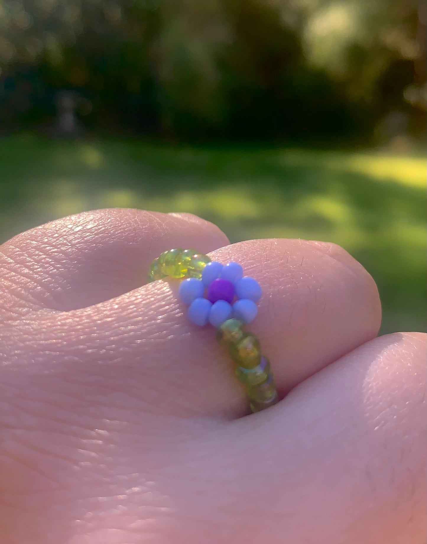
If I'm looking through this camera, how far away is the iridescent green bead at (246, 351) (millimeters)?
74 mm.

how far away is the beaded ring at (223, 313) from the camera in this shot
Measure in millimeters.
75 mm.

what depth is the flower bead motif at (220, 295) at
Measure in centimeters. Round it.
8 cm.

